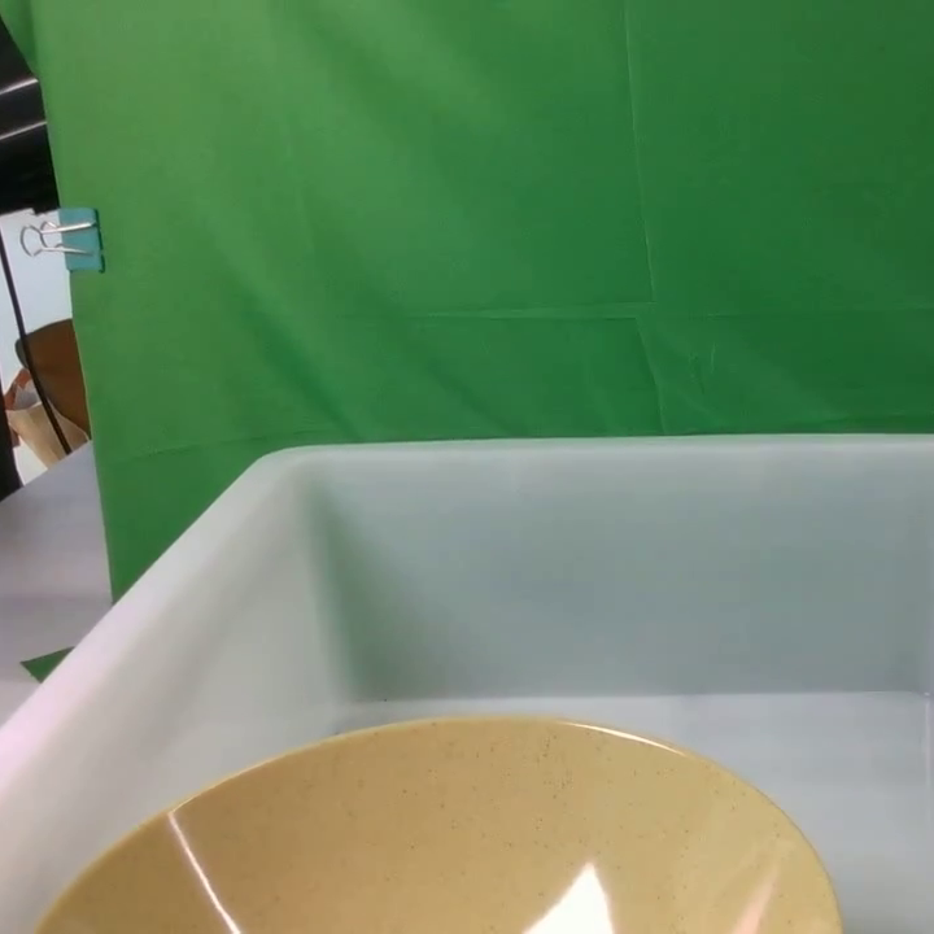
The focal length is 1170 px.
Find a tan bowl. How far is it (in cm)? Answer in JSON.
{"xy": [511, 825], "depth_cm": 41.5}
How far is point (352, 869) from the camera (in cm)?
40.0
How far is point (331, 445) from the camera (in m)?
0.676
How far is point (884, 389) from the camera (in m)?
0.665
